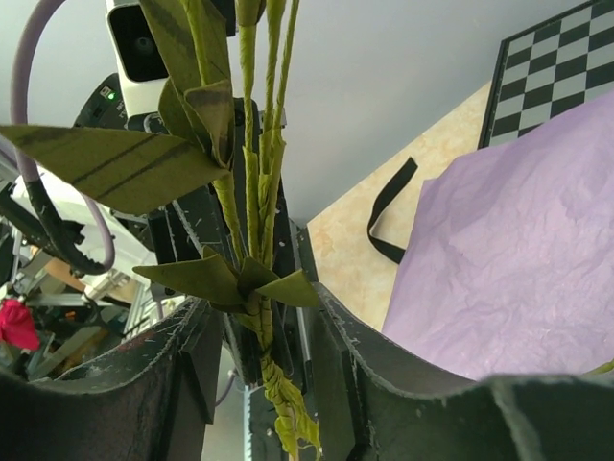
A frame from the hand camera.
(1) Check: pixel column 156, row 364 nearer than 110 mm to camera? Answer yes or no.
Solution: yes
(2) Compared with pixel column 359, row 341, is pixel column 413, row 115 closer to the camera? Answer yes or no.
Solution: no
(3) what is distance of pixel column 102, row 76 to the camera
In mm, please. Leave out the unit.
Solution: 652
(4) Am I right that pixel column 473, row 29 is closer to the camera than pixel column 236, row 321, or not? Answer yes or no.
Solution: no
